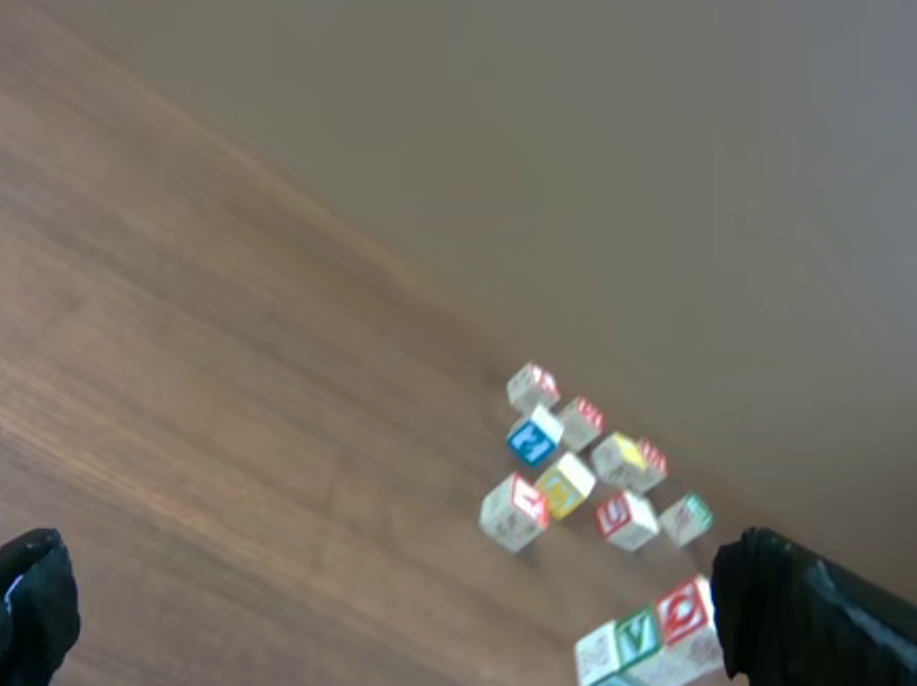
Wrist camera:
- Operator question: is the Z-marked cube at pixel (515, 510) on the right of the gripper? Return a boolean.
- True
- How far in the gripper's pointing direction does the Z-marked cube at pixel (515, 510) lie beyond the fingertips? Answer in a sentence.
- Looking down the gripper's axis, the fingertips are behind the Z-marked cube at pixel (515, 510) by 25.4 cm.
